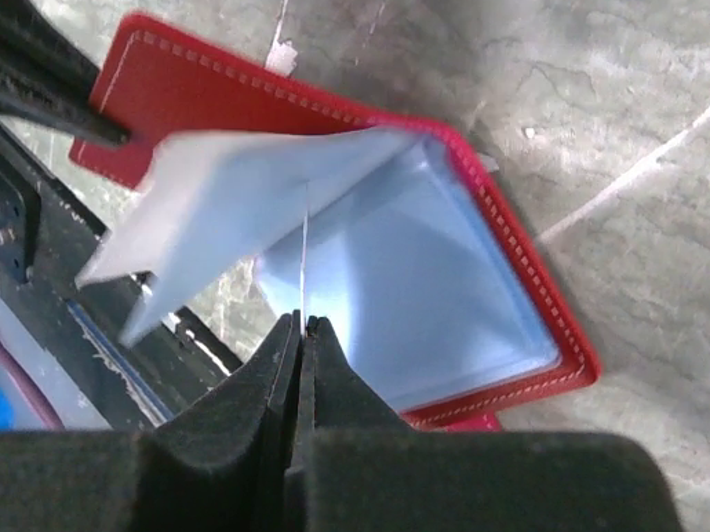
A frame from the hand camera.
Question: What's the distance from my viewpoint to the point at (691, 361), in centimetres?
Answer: 14.6cm

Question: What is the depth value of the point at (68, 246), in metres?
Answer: 0.336m

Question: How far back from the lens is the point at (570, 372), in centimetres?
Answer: 16.0cm

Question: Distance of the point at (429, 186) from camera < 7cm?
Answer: no

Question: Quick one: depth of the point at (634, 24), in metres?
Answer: 0.132m

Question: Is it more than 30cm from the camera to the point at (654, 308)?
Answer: no

